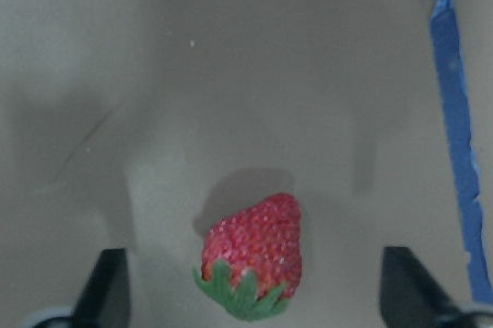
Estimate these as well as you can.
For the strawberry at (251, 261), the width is 3 cm.
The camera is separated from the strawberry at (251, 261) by 16 cm.
